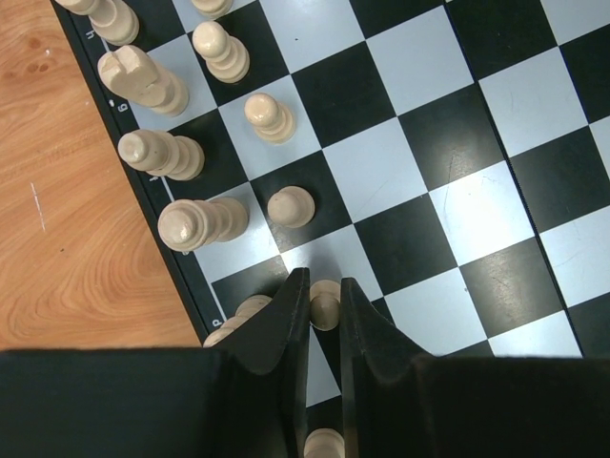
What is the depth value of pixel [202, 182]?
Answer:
From where the picture was taken, pixel [202, 182] is about 168 millimeters away.
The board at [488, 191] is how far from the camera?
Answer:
The board at [488, 191] lies at roughly 154 millimeters from the camera.
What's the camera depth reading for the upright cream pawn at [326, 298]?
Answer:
The range from the camera to the upright cream pawn at [326, 298] is 142 millimeters.
